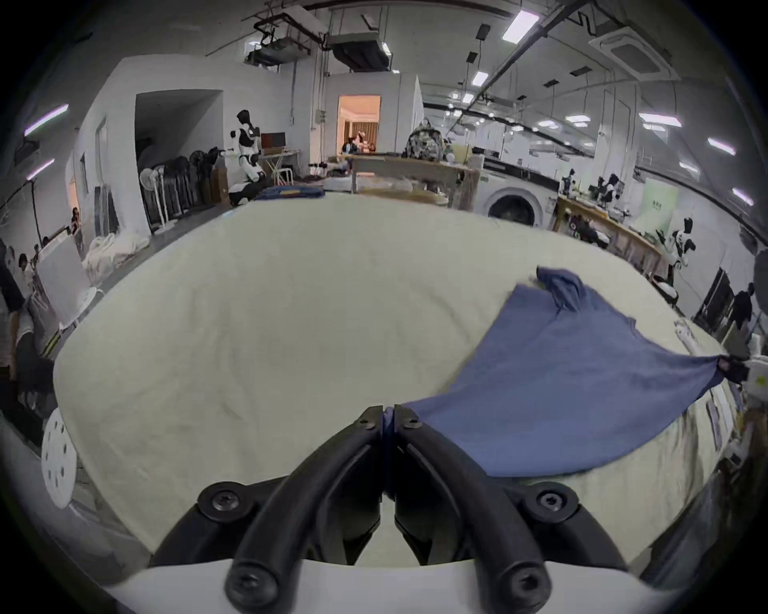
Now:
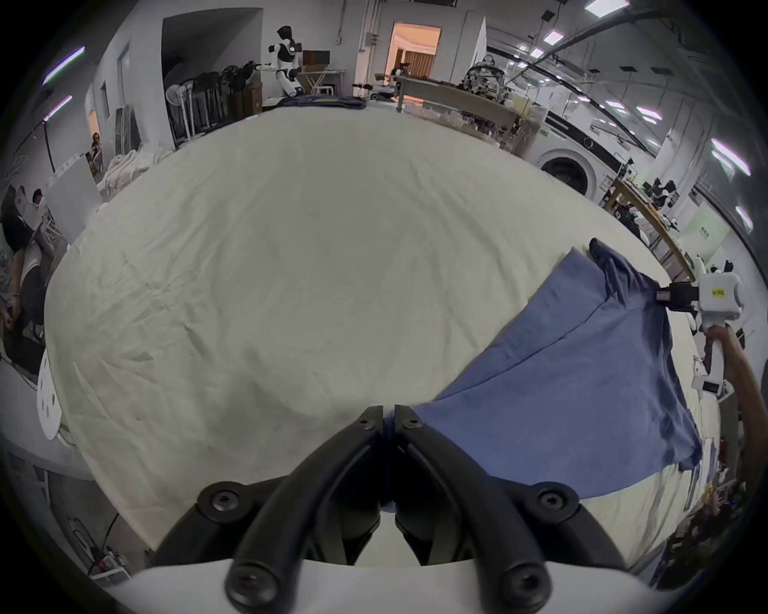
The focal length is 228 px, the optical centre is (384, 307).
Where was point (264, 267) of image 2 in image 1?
[274, 351]
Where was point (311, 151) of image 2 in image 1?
[288, 248]
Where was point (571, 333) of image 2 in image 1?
[523, 353]
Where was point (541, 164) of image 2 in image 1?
[487, 209]
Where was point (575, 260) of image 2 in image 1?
[521, 292]
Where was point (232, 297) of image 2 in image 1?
[254, 376]
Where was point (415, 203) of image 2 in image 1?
[379, 283]
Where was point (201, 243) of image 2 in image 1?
[216, 335]
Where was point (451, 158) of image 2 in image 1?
[403, 233]
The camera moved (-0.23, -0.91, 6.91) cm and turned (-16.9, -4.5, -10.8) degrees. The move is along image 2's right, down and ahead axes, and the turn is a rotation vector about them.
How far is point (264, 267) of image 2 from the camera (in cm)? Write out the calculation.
Same point in image 1: (274, 351)
Lens distortion: too large to triangulate
Depth by eye ≈ 17.6 cm
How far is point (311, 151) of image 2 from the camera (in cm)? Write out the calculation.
Same point in image 1: (288, 248)
Lens distortion: too large to triangulate
Depth by eye ≈ 31.4 cm
